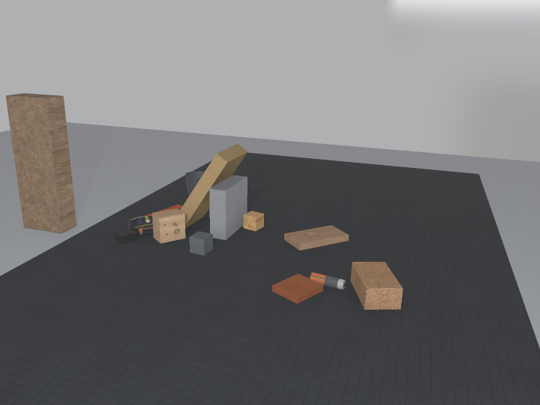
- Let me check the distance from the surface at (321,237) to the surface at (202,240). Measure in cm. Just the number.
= 27
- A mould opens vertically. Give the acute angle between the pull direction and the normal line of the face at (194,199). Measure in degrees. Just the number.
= 90
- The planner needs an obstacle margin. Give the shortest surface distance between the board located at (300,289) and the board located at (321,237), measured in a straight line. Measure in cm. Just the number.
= 14
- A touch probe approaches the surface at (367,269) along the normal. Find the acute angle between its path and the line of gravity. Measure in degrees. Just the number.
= 0
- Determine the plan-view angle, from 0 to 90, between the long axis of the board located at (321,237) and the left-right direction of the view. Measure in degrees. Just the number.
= 28
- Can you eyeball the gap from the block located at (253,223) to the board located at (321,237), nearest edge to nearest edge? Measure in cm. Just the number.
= 8
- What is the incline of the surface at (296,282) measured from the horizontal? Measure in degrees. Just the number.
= 0
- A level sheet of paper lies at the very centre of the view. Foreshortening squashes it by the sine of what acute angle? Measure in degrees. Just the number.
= 18
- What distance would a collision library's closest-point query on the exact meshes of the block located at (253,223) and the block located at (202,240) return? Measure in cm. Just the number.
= 14
